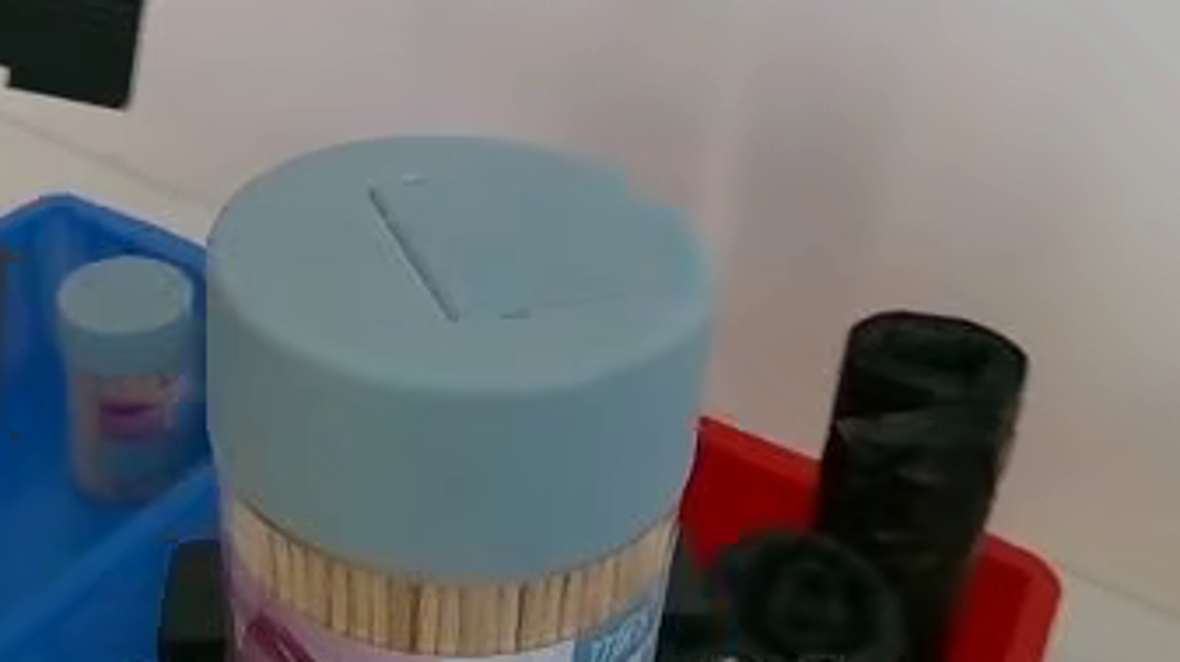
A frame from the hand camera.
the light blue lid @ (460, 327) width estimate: 1.7 in.
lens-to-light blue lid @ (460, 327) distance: 4.3 in.
